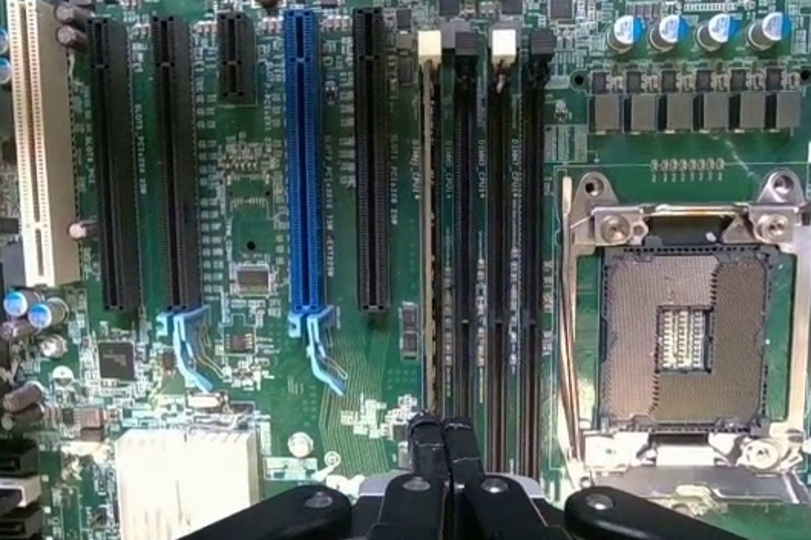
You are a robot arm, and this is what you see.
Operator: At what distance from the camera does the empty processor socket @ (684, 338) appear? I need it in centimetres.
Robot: Roughly 18.6 centimetres.
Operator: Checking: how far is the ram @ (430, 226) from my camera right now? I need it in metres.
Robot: 0.184 metres or so.
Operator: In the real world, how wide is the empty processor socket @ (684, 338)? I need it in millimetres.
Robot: Looks like 48 millimetres.
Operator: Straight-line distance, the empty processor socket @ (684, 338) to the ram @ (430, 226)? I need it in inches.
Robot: About 3.4 inches apart.
